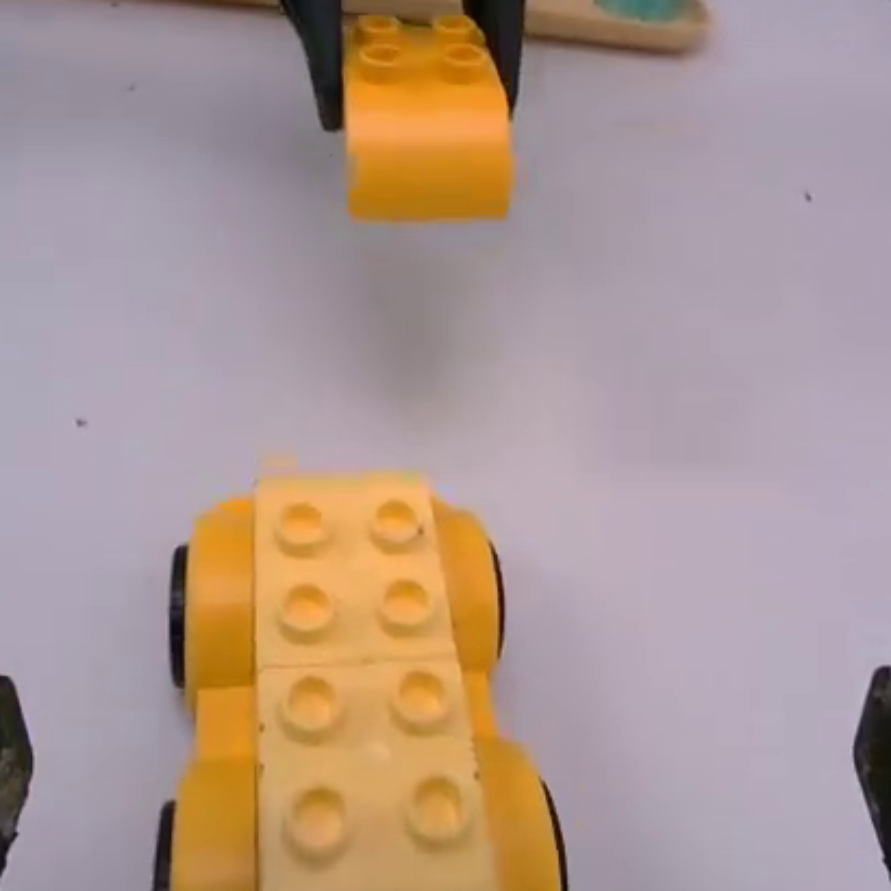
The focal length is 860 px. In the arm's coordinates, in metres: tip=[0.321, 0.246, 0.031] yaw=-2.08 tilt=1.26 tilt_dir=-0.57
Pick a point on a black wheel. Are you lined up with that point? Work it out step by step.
Black wheel: at (179, 559)
Where the gripper would land if lowered straight down: (408, 820)
Offset right in the picture ≈ -0.041 m
Offset up in the picture ≈ 0.047 m
Picture right, in the arm's axes = (cos(yaw), sin(yaw)) = (cos(-2.08), sin(-2.08)) = (-0.487, -0.873)
Picture up, in the arm's axes = (-sin(yaw), cos(yaw)) = (0.873, -0.487)
Move = offset right × picture right + offset up × picture up = -0.041 × (-0.487, -0.873) + 0.047 × (0.873, -0.487) = (0.061, 0.013) m
New position = tip + move = (0.321, 0.246) + (0.061, 0.013) = (0.382, 0.259) m
Length of the move = √(0.061² + 0.013²) = 0.062 m
Lined up (within 0.02 m)? 0.062 ≥ 0.02, so no
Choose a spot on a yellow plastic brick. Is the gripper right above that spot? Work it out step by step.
Yellow plastic brick: at (429, 148)
Where the gripper would land if lowered straight down: (408, 820)
Offset right in the picture ≈ -0.005 m (measured in the arm's xy plane; from this camera angle, the point appears right of the landing spot)
Offset up in the picture ≈ 0.109 m
Picture right, in the arm's axes = (cos(yaw), sin(yaw)) = (cos(-2.08), sin(-2.08)) = (-0.487, -0.873)
Picture up, in the arm's axes = (-sin(yaw), cos(yaw)) = (0.873, -0.487)
Move = offset right × picture right + offset up × picture up = -0.005 × (-0.487, -0.873) + 0.109 × (0.873, -0.487) = (0.098, -0.049) m
New position = tip + move = (0.321, 0.246) + (0.098, -0.049) = (0.419, 0.197) m
Length of the move = √(0.098² + (-0.049)²) = 0.110 m
Lined up (within 0.02 m)? 0.110 ≥ 0.02, so no
